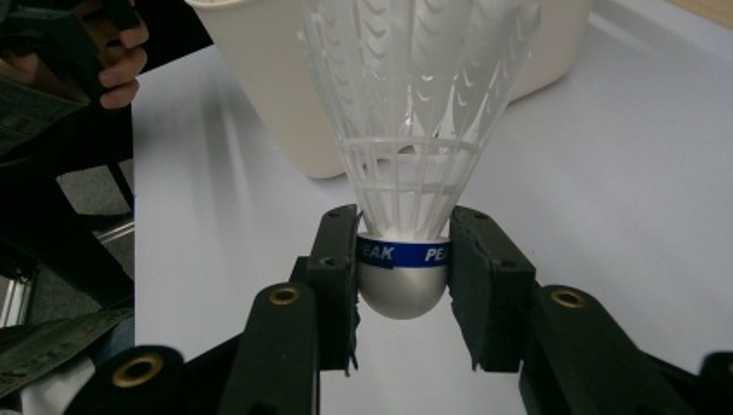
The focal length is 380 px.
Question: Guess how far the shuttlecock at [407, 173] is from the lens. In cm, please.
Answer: 7.7 cm

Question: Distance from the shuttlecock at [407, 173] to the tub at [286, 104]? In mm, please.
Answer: 167 mm

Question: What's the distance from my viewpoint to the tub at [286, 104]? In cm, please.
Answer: 22.4 cm

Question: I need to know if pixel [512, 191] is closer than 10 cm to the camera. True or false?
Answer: false

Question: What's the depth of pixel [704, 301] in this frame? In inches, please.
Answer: 7.6 in

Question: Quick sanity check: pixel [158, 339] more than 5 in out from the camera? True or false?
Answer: true

